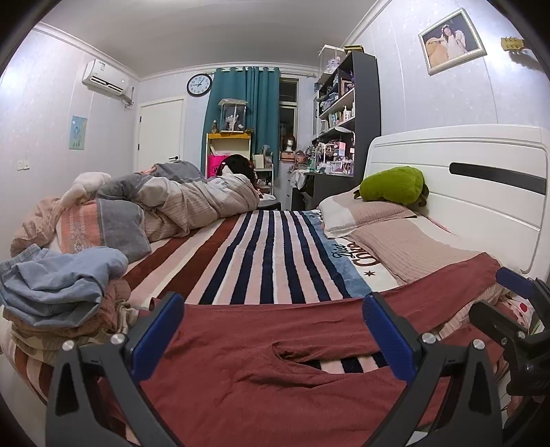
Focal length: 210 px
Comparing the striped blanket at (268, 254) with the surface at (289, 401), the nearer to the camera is the surface at (289, 401).
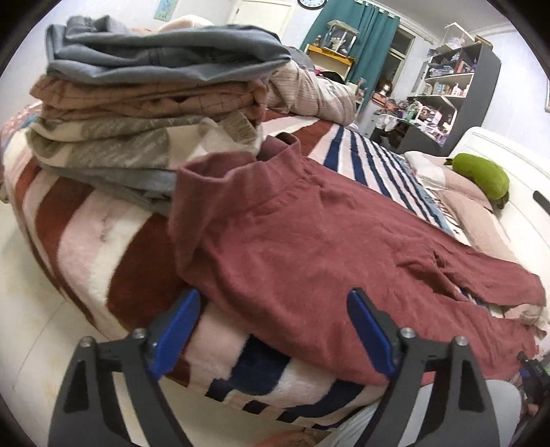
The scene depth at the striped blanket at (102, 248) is 12.1 cm.
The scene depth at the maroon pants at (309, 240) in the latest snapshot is 15.6 cm.
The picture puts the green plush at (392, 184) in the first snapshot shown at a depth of 89.2 cm.
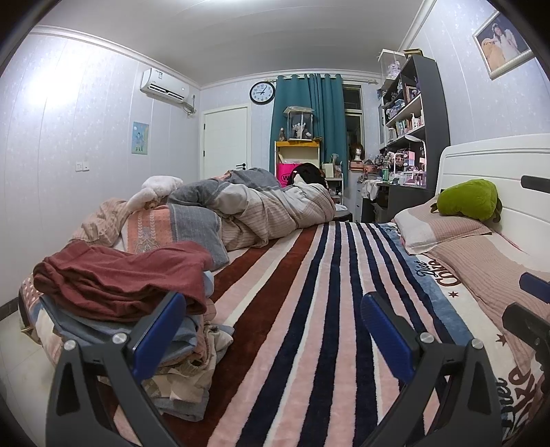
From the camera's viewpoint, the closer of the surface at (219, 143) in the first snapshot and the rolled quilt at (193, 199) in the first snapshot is the rolled quilt at (193, 199) in the first snapshot.
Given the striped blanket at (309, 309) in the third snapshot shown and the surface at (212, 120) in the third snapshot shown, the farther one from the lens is the surface at (212, 120) in the third snapshot shown.
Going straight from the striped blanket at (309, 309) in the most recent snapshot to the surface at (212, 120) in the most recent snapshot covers 362.8 cm.
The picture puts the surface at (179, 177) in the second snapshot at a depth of 8.8 cm.
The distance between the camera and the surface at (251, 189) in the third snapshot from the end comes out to 132.2 cm.
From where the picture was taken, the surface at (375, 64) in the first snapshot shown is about 130.8 cm away.
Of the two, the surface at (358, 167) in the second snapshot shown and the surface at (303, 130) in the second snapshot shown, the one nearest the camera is the surface at (358, 167) in the second snapshot shown.
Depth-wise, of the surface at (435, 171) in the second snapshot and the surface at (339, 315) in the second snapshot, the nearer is the surface at (339, 315) in the second snapshot.
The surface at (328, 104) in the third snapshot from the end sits 214.5 cm from the camera.
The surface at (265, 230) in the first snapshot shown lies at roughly 104.3 cm from the camera.
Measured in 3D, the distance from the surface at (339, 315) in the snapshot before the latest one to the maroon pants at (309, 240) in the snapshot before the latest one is 5.9 cm.
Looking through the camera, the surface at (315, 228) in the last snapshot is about 120.1 cm away.
